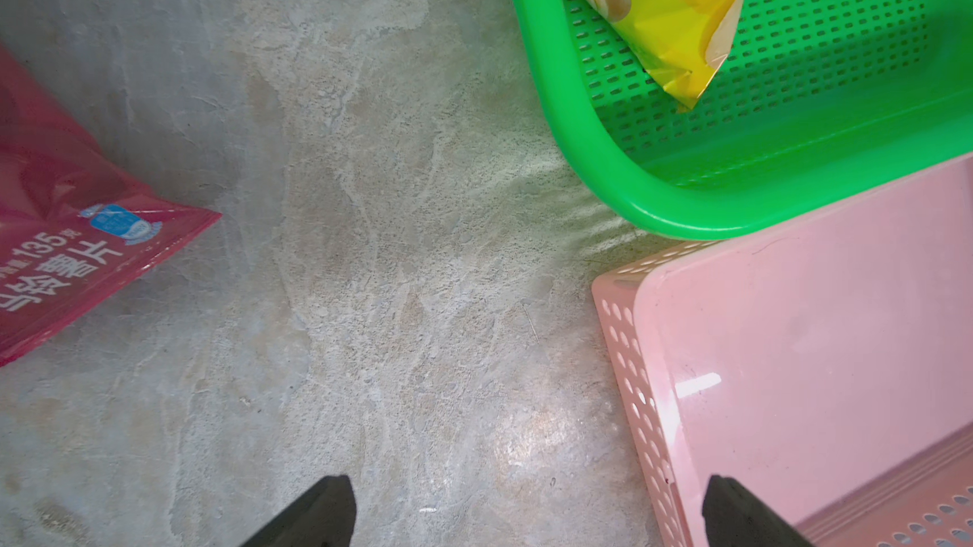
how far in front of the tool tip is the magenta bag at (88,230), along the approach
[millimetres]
Roughly 62 mm
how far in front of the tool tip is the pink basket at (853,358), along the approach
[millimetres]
Roughly 154 mm
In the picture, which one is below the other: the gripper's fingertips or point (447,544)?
Point (447,544)
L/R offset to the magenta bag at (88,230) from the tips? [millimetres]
155 mm to the left
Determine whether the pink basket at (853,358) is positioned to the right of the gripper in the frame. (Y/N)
Y
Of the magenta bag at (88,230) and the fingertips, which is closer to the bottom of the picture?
The fingertips
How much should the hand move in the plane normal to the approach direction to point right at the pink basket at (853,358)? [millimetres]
230 mm to the right; 87 mm down
